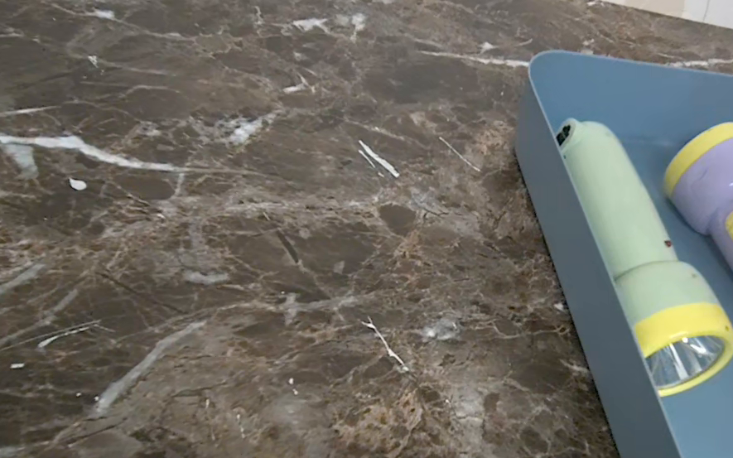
Camera distance of the spot at pixel (614, 289)?
A. 10 cm
B. 18 cm
C. 3 cm
D. 5 cm
B. 18 cm
Estimate depth: the spot at pixel (342, 180).
A. 45 cm
B. 26 cm
B. 26 cm
Tell me which of the spot at pixel (445, 272) and the spot at pixel (21, 76) is more distant from the lens.
A. the spot at pixel (445, 272)
B. the spot at pixel (21, 76)
B. the spot at pixel (21, 76)
How distant is the spot at pixel (222, 100) from the spot at pixel (49, 238)?
A. 10 cm
B. 5 cm
A. 10 cm
which is nearer, the spot at pixel (222, 100) or the spot at pixel (410, 32)
A. the spot at pixel (222, 100)
B. the spot at pixel (410, 32)
A. the spot at pixel (222, 100)
How far apart, point to point, are the spot at pixel (614, 289) and the spot at pixel (342, 180)?
A. 13 cm
B. 19 cm
A. 13 cm
So how far away from us is the spot at pixel (49, 238) in this picture?
A. 22 cm
B. 77 cm
C. 41 cm
A. 22 cm
